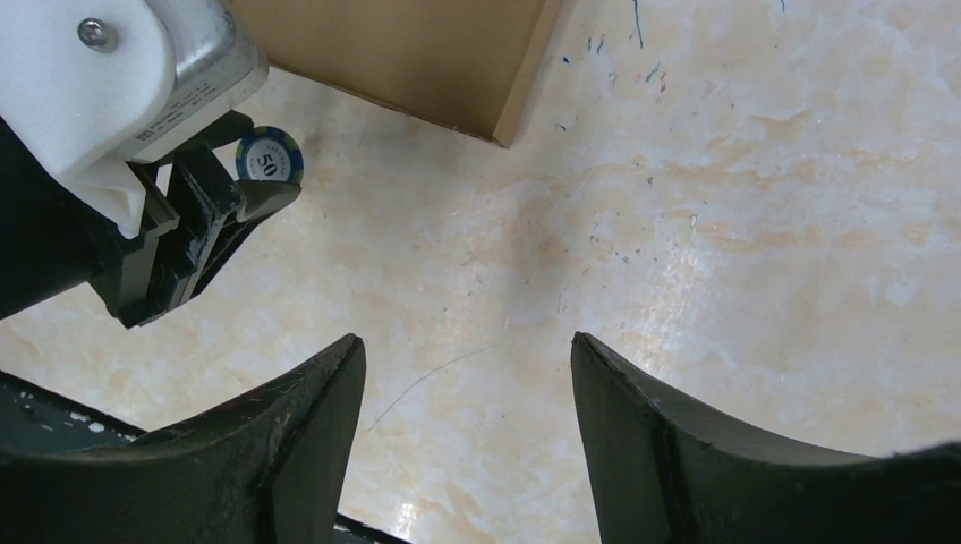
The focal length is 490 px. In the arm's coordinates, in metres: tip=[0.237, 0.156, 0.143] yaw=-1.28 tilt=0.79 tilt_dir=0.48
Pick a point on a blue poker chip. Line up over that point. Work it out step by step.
Blue poker chip: at (269, 159)
Going straight down, the gripper lands at: (515, 290)
Gap right in the picture ≈ -0.128 m
Gap up in the picture ≈ 0.071 m
Picture right, in the arm's axes = (cos(yaw), sin(yaw)) = (cos(-1.28), sin(-1.28)) = (0.287, -0.958)
Picture up, in the arm's axes = (-sin(yaw), cos(yaw)) = (0.958, 0.287)
Move = gap right × picture right + gap up × picture up = -0.128 × (0.287, -0.958) + 0.071 × (0.958, 0.287) = (0.031, 0.143) m
Goal = tip + move = (0.237, 0.156) + (0.031, 0.143) = (0.268, 0.299) m
Distance to move = √(0.031² + 0.143²) = 0.146 m
Lined up before moving (within 0.02 m)? 0.146 ≥ 0.02, so no
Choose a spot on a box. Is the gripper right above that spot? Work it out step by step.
Box: at (435, 57)
Going straight down, the gripper lands at: (515, 290)
Gap right in the picture ≈ -0.044 m
Gap up in the picture ≈ 0.127 m
Picture right, in the arm's axes = (cos(yaw), sin(yaw)) = (cos(-1.28), sin(-1.28)) = (0.287, -0.958)
Picture up, in the arm's axes = (-sin(yaw), cos(yaw)) = (0.958, 0.287)
Move = gap right × picture right + gap up × picture up = -0.044 × (0.287, -0.958) + 0.127 × (0.958, 0.287) = (0.109, 0.079) m
Goal = tip + move = (0.237, 0.156) + (0.109, 0.079) = (0.346, 0.235) m
Distance to move = √(0.109² + 0.079²) = 0.135 m
Lined up (within 0.02 m)? 0.135 ≥ 0.02, so no
